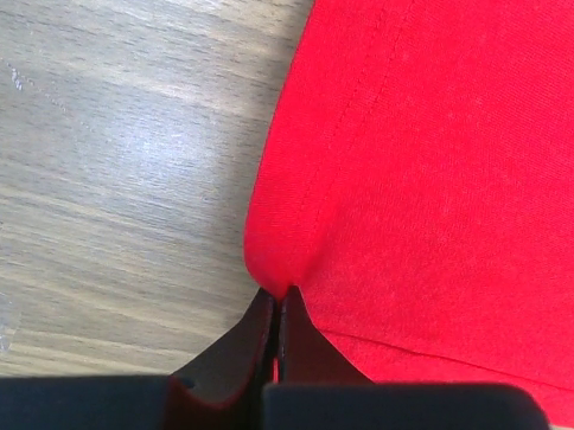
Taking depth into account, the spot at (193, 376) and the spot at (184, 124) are 8cm apart.
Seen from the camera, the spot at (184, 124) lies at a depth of 13cm.
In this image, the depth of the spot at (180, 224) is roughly 14cm.
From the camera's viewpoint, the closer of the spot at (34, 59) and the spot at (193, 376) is the spot at (193, 376).
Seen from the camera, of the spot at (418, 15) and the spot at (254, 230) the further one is the spot at (254, 230).
